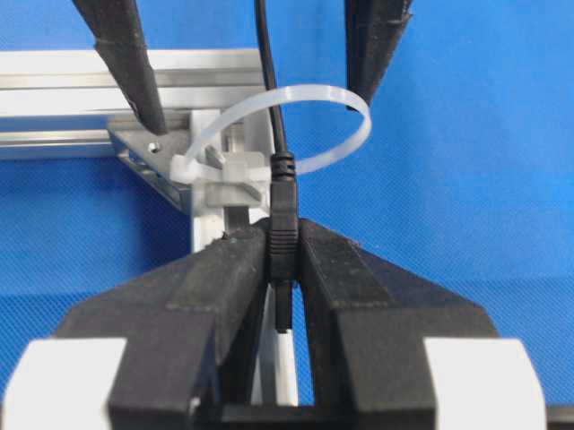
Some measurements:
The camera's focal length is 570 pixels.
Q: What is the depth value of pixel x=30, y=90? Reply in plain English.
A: I'd estimate 8.2 in.
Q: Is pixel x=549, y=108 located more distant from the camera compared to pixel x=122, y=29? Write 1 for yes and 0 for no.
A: 1
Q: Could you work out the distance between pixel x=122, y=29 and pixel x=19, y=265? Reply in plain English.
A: approx 4.5 in
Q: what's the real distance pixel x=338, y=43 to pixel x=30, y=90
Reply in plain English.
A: About 5.4 in, straight-line.
